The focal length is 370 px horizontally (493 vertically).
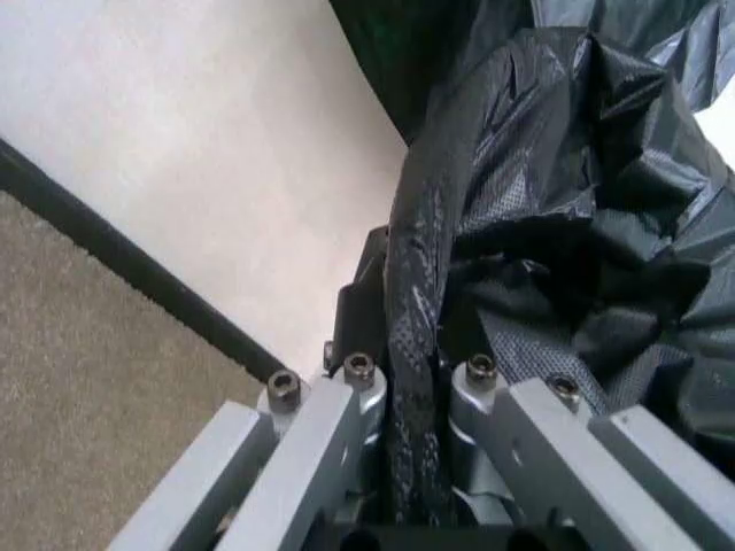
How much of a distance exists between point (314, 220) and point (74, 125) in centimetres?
25.0

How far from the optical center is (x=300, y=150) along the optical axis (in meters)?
0.389

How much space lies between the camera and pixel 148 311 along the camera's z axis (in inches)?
20.12

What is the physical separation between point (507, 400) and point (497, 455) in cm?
1.1

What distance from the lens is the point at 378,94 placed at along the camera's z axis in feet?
0.977

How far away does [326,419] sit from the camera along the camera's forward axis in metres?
0.073

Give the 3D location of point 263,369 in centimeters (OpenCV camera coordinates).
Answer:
(-17.5, 11.3, 63.1)

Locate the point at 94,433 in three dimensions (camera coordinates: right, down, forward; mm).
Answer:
(-307, 129, 415)

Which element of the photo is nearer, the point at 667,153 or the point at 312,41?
the point at 667,153

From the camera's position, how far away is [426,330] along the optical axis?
9.8cm

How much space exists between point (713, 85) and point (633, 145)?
26.9cm

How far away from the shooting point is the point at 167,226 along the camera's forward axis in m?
0.450

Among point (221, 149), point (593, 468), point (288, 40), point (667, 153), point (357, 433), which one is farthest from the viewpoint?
point (221, 149)

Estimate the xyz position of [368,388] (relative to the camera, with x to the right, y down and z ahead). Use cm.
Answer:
(0.0, 1.9, 8.8)

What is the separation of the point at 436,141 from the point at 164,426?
0.500 metres

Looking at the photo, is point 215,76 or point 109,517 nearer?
point 215,76

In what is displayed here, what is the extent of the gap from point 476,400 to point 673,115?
13.3 centimetres

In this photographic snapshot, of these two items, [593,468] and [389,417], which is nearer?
[593,468]

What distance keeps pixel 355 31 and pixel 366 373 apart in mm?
241

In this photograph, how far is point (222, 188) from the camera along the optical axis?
1.368 feet

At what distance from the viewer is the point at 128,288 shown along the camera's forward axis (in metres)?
0.496

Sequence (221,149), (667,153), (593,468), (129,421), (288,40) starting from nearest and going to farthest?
(593,468) < (667,153) < (288,40) < (221,149) < (129,421)

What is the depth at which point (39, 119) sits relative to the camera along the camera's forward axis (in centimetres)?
36.1
